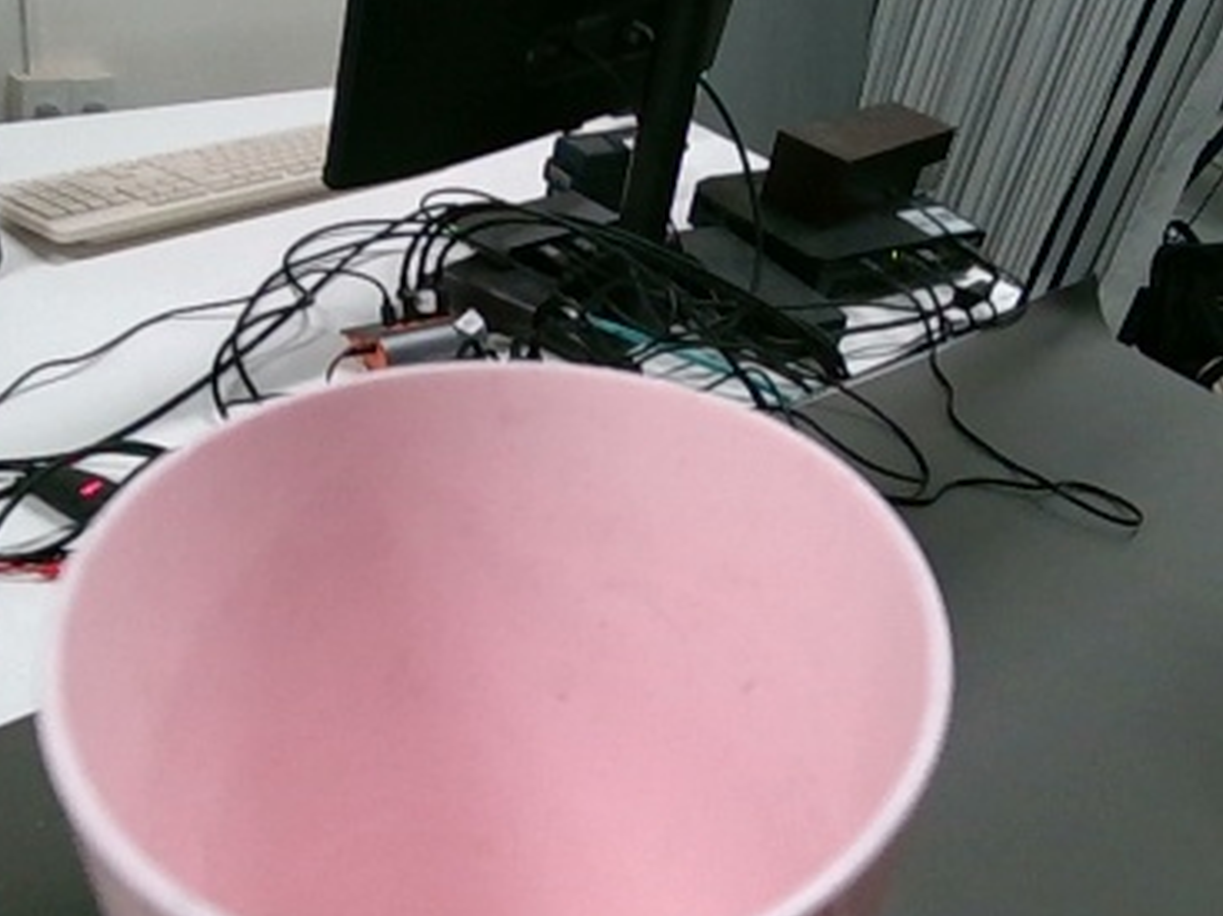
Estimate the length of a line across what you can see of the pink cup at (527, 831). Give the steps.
True span ≈ 5.5 cm
Endpoints: (74, 831), (901, 831)
Apparent span = 901 - 74 = 827 px
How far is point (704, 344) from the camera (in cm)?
103.1
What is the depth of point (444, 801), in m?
0.156
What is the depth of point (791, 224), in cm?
119.8
